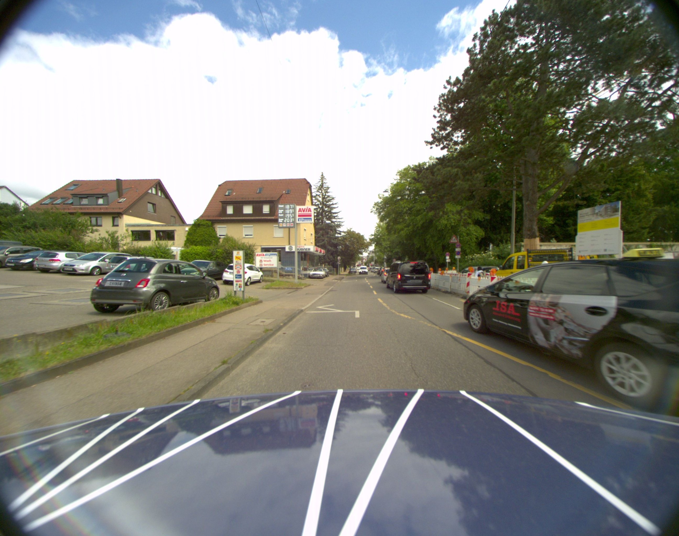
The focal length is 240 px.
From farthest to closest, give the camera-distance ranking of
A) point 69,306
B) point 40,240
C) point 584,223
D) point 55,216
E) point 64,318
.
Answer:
1. point 55,216
2. point 40,240
3. point 584,223
4. point 69,306
5. point 64,318

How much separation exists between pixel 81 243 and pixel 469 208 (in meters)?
33.4

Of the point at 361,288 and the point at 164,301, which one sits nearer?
the point at 164,301

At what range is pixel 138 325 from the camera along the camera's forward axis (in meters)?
5.15

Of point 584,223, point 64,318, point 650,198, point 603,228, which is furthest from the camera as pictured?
point 650,198

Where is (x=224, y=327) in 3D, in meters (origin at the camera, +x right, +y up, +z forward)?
(-3.15, -1.54, 6.45)

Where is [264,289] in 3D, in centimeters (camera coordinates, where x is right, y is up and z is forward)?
(-496, -121, 1558)

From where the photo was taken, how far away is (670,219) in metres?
26.4

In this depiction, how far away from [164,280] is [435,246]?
2591cm

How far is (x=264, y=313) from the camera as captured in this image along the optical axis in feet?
27.2

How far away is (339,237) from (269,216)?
64.2 ft

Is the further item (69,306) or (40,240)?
(40,240)

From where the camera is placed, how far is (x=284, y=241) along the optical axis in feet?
95.1

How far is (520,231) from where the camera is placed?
1104 inches

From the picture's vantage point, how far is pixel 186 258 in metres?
19.6

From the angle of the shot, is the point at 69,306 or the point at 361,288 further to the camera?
the point at 361,288

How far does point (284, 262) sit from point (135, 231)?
19528 millimetres

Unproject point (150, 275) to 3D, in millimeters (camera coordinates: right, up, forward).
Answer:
(-4898, -130, 6145)

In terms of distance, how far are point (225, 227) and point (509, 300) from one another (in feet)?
102

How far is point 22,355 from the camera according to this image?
11.2 feet

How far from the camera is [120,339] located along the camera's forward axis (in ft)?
14.9

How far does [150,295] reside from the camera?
19.4 ft

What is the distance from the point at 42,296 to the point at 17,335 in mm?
6983
